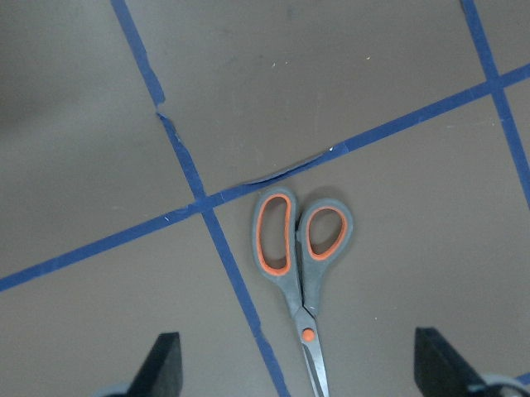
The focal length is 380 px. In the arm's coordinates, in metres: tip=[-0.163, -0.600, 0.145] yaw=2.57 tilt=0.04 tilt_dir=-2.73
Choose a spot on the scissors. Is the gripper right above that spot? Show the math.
Scissors: pixel (299, 279)
Where the gripper would land: (279, 259)
Error right in the image ~ 0.016 m
Error up in the image ~ -0.015 m
Image right, in the arm's axes = (cos(yaw), sin(yaw)) = (cos(2.57), sin(2.57)) = (-0.841, 0.541)
Image up, in the arm's axes = (-sin(yaw), cos(yaw)) = (-0.541, -0.841)
Move = error right * image right + error up * image up = 0.016 * (-0.841, 0.541) + (-0.015) * (-0.541, -0.841) = (-0.005, 0.021) m
Target = tip + move = (-0.163, -0.600) + (-0.005, 0.021) = (-0.168, -0.579) m
Distance to move = sqrt((-0.005)**2 + 0.021**2) = 0.022 m
Lined up (within 0.02 m)? 0.022 >= 0.02, so no
